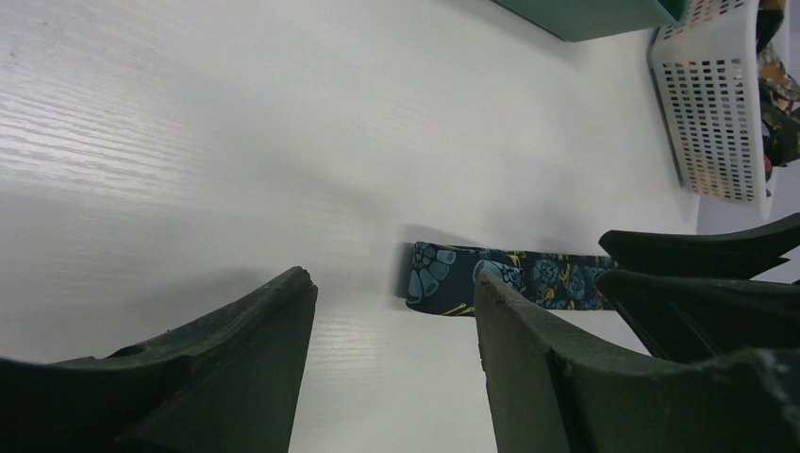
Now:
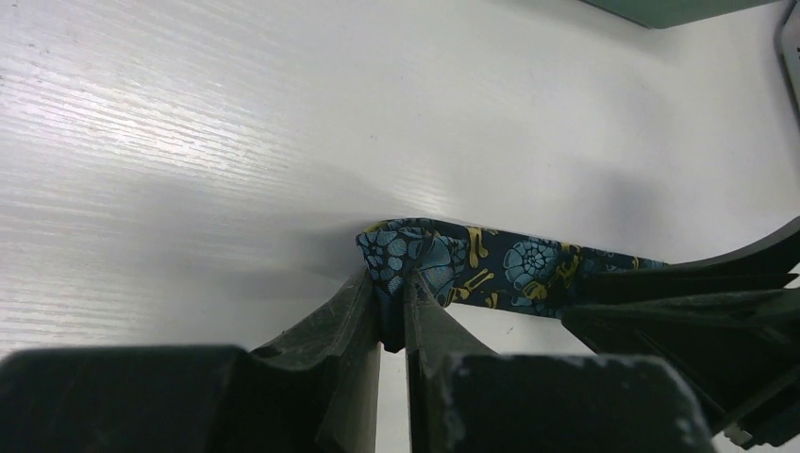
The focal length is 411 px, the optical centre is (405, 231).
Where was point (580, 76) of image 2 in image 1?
[519, 81]
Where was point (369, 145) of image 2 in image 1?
[358, 142]
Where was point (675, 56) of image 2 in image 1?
[584, 65]
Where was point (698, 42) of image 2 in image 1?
[599, 55]
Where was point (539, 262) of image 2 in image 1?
moved
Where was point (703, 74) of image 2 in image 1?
[603, 81]
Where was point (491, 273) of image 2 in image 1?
moved
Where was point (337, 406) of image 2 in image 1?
on the gripper
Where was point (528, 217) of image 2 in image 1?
[487, 205]
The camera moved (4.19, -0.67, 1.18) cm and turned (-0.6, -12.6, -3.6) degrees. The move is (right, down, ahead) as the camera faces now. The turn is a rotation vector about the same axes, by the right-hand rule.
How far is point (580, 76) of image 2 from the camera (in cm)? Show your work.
Match in image 1: (519, 81)
Lens distortion: small
With the camera's turn undone = (519, 81) rotated by (0.6, 12.6, 3.6) degrees = (636, 73)
Parallax in x = 636 - 580 = 56 px
Pixels from centre = 636 - 405 = 231 px
Depth = (focal length · move right - pixels from centre · move ahead) / parallax = (411 · 4.19 - 231 · 1.18) / 56 = (1722.09 - 272.58) / 56 = 1449.51 / 56 = 25.9 cm
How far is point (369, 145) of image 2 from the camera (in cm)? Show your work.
Match in image 1: (358, 142)
Lens distortion: small
With the camera's turn undone = (358, 142) rotated by (0.6, 12.6, 3.6) degrees = (455, 137)
Parallax in x = 455 - 369 = 86 px
Pixels from centre = 455 - 405 = 50 px
Depth = (focal length · move right - pixels from centre · move ahead) / parallax = (411 · 4.19 - 50 · 1.18) / 86 = (1722.09 - 59) / 86 = 1663.09 / 86 = 19.3 cm
